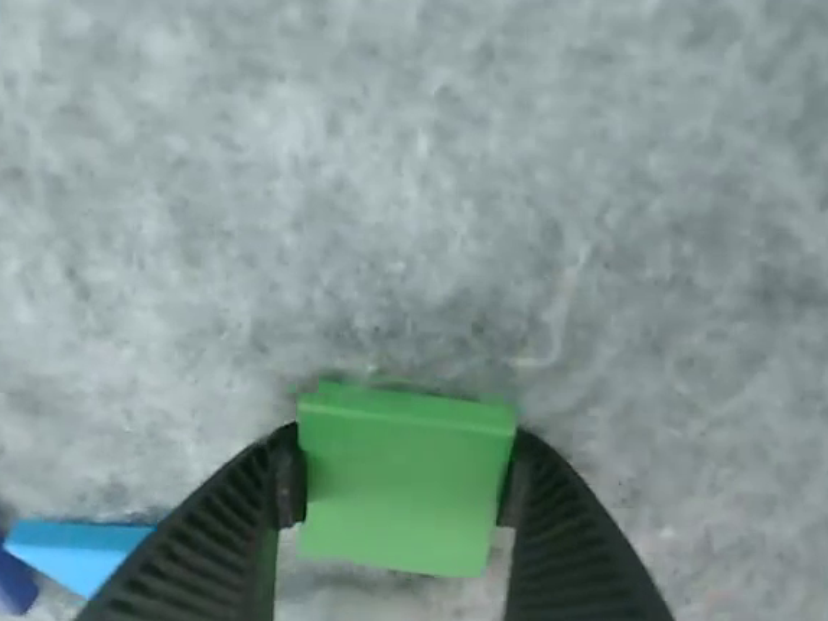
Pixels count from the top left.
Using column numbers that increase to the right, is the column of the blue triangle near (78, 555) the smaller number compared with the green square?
Yes.
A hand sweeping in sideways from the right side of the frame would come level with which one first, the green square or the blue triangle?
The green square.
